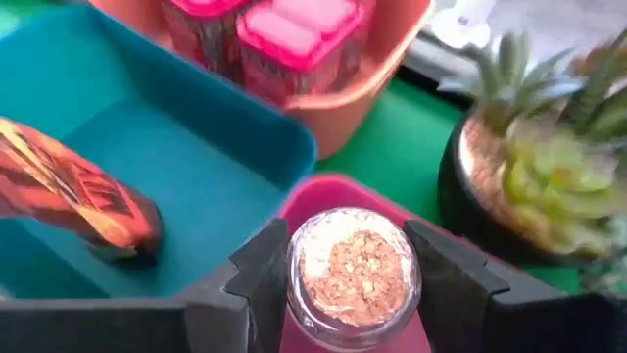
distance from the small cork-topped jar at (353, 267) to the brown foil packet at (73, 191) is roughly 11.0 cm
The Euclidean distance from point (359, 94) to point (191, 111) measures 11.3 cm.
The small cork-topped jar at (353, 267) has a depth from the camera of 8.1 cm.
